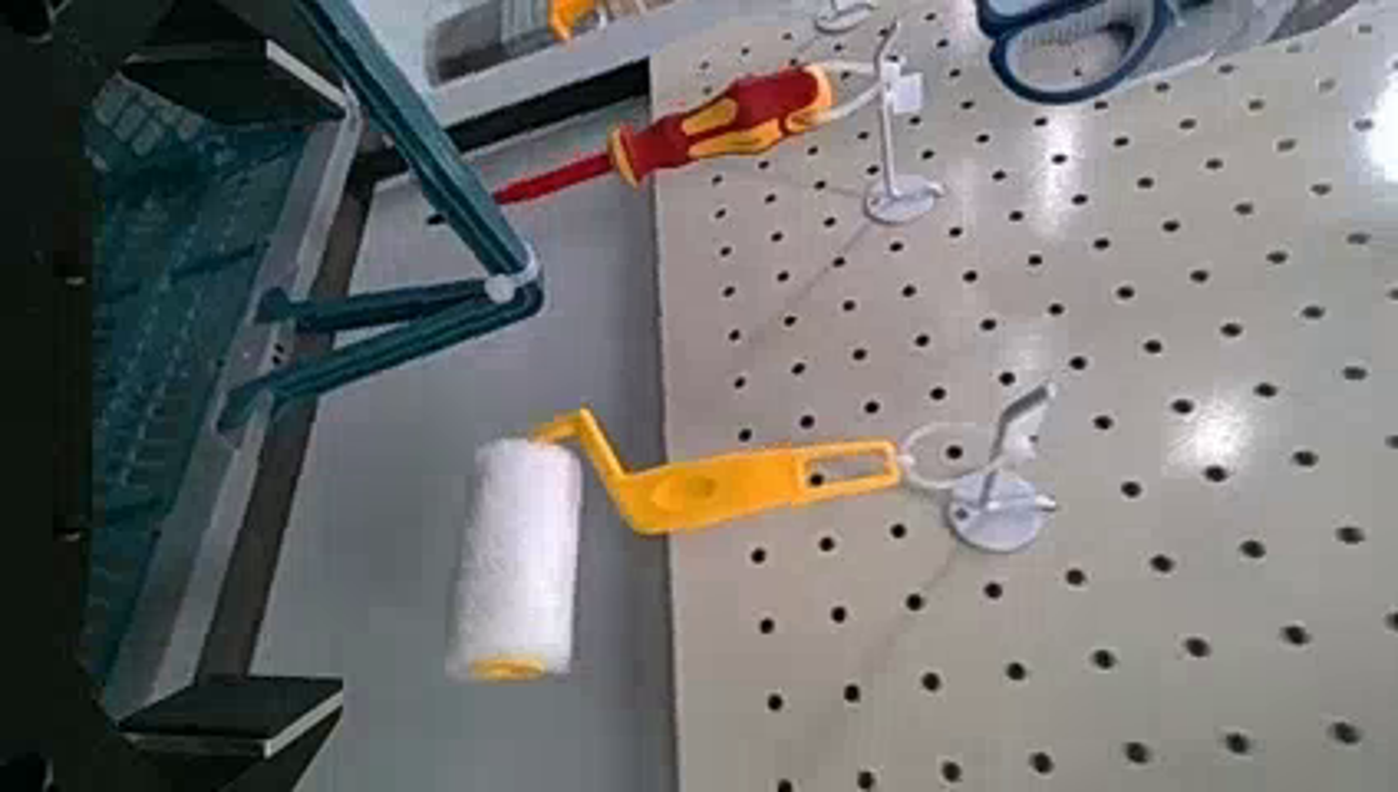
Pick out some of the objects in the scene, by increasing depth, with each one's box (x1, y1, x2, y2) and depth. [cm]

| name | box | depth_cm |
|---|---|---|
| yellow paint roller | [445, 409, 900, 680] | 22.4 |
| white pegboard hook | [897, 383, 1058, 551] | 27.5 |
| beige pegboard | [653, 3, 1398, 792] | 30.1 |
| red yellow screwdriver | [491, 66, 834, 205] | 30.3 |
| teal plastic basket | [82, 79, 310, 680] | 33.7 |
| white pegboard hook | [864, 20, 943, 224] | 36.8 |

